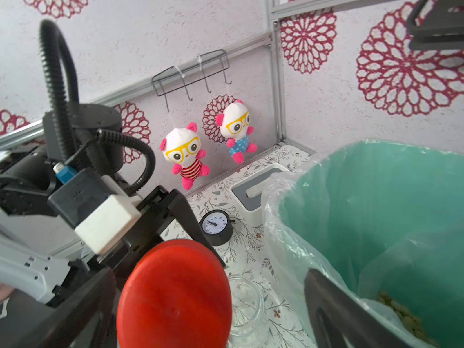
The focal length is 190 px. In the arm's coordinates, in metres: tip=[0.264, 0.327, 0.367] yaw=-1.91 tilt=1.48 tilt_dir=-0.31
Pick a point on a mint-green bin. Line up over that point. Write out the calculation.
Mint-green bin: at (386, 211)
Going straight down, the gripper lands at: (220, 300)
Gap right in the picture ≈ 0.224 m
Gap up in the picture ≈ 0.169 m
Picture right, in the arm's axes = (cos(yaw), sin(yaw)) = (cos(-1.91), sin(-1.91)) = (-0.333, -0.943)
Picture up, in the arm's axes = (-sin(yaw), cos(yaw)) = (0.943, -0.333)
Move = gap right × picture right + gap up × picture up = 0.224 × (-0.333, -0.943) + 0.169 × (0.943, -0.333) = (0.085, -0.268) m
Target = tip + move = (0.264, 0.327) + (0.085, -0.268) = (0.349, 0.059) m
Length of the move = √(0.085² + (-0.268)²) = 0.281 m
Lined up already (within 0.02 m)? 0.281 ≥ 0.02, so no
